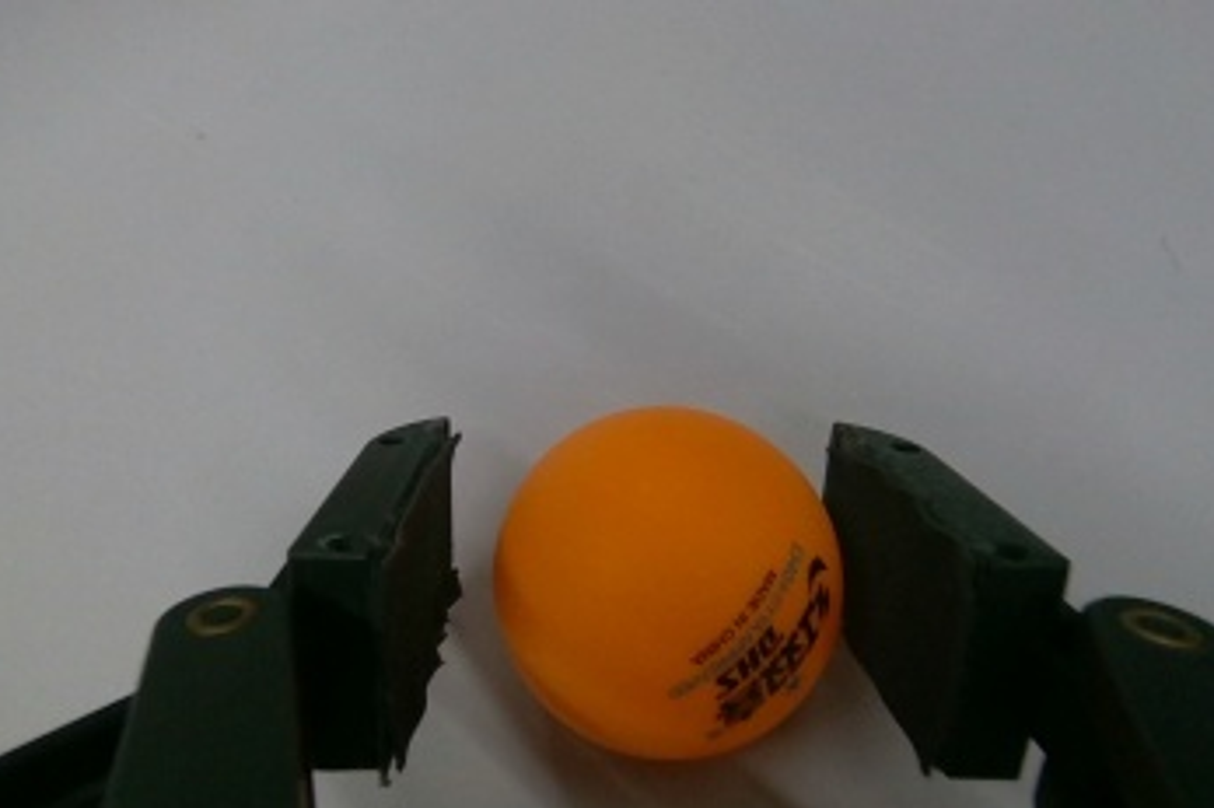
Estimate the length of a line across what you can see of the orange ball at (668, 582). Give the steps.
True span ≈ 3.8 cm
Edges: (668, 407), (668, 760)
Span in the image = 760 − 407 = 353 px
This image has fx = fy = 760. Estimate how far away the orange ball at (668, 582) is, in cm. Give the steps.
Depth = focal length × true span / span in the image = 760 × 3.8 / 353 = 8.2 cm
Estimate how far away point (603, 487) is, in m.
0.08
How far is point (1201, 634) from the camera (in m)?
0.06
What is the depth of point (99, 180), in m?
0.15
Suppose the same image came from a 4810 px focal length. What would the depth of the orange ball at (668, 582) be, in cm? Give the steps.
Depth = focal length × true span / span in the image = 4810 × 3.8 / 353 = 51.8 cm
